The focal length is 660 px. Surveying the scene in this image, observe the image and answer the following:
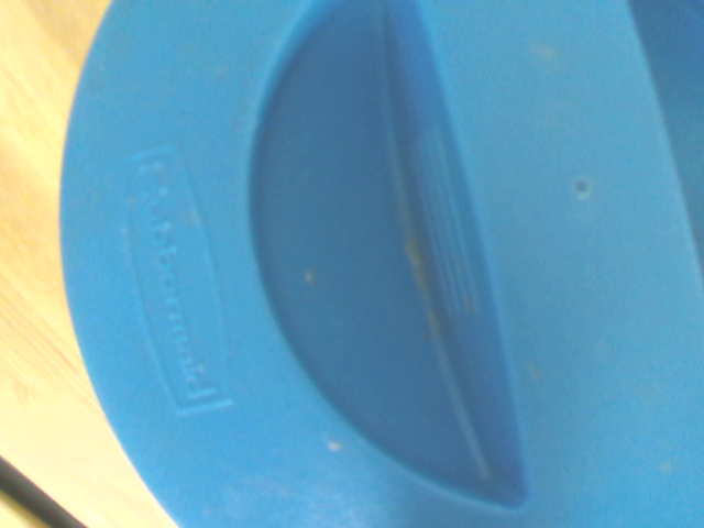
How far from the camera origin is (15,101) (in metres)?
0.359

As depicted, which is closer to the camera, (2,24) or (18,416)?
(2,24)

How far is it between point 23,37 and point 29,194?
0.087 meters

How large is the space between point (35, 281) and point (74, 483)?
0.157 meters

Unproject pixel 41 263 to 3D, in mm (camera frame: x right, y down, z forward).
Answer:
(-186, -1, 403)

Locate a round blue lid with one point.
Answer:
(364, 265)

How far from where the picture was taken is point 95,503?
0.480m

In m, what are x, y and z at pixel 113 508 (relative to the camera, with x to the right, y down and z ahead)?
(-0.171, 0.175, 0.484)

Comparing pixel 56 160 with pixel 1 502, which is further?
pixel 1 502

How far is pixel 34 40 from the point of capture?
34.6 cm

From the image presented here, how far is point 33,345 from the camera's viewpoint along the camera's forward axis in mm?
425

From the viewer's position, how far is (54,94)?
1.184ft

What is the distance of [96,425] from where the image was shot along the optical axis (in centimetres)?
45.6

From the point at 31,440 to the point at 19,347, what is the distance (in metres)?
0.075

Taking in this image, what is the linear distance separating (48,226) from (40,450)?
16.7cm

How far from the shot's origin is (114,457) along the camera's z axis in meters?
0.467

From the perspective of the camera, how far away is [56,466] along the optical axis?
46.5 cm
